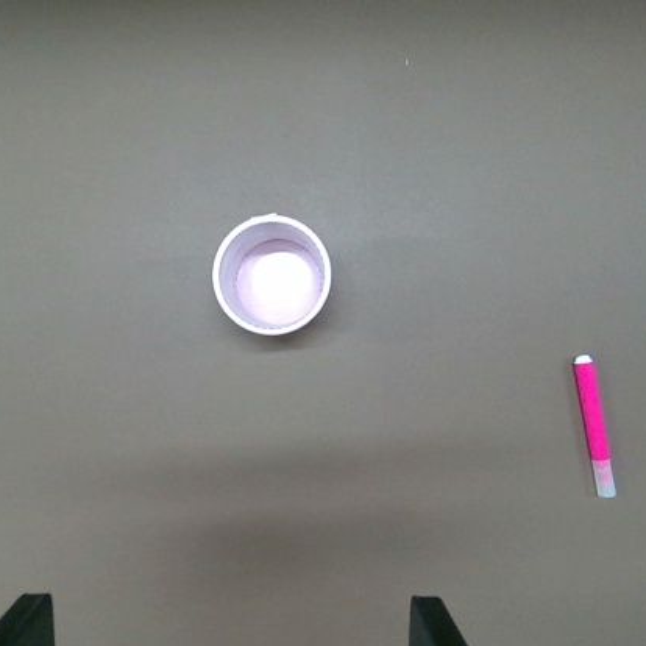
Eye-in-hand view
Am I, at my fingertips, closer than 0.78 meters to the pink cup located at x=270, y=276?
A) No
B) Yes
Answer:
B
